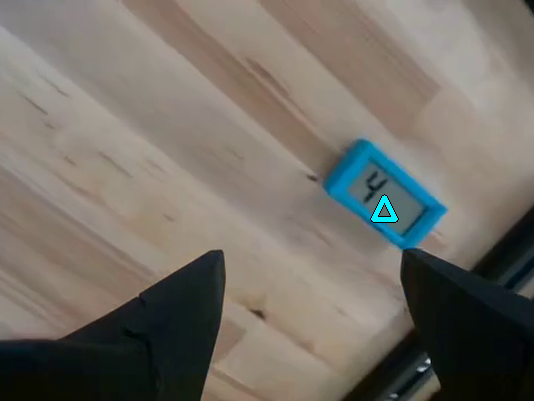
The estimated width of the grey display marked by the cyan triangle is two centimetres.
